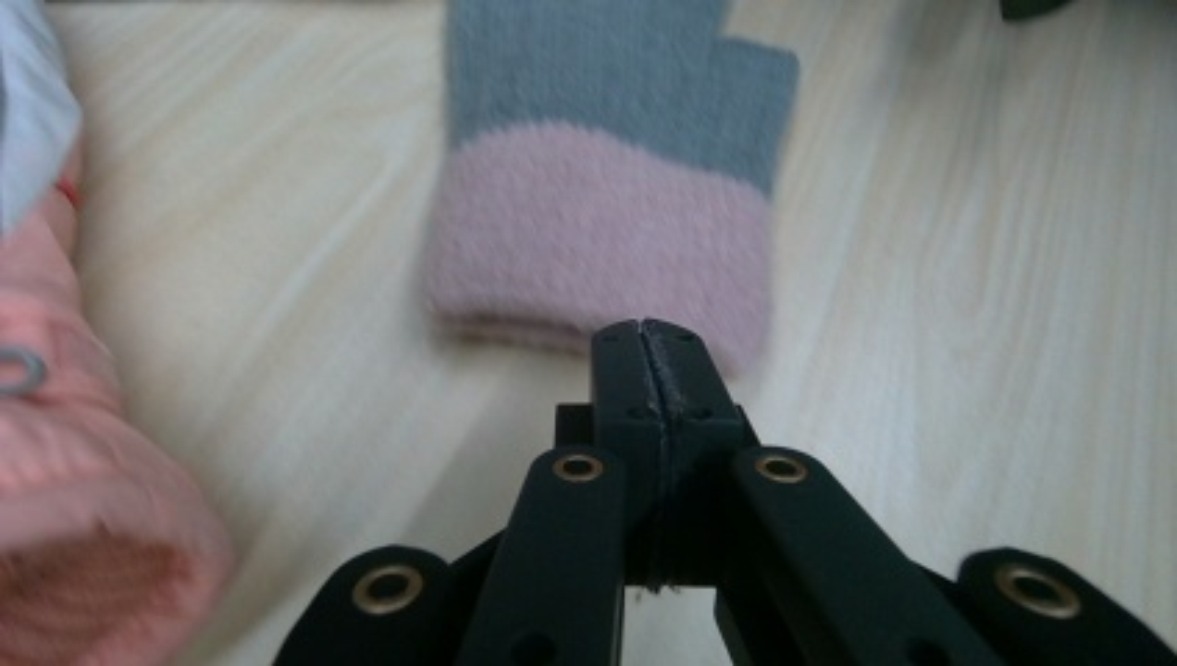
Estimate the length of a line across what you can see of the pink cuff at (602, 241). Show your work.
True size ≈ 8.5 cm
Edges: (438, 220), (768, 263)
Size in pixels = √((768 − 438)² + (263 − 220)²) = 333 px
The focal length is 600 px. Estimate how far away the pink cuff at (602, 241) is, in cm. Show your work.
Distance = focal length × true size / size in pixels = 600 × 8.5 / 333 = 15.3 cm
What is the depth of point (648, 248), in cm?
14.7
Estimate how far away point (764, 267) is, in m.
0.156
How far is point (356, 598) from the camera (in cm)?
5.4
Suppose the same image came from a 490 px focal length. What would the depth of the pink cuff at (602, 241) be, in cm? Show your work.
Distance = focal length × true size / size in pixels = 490 × 8.5 / 333 = 12.5 cm
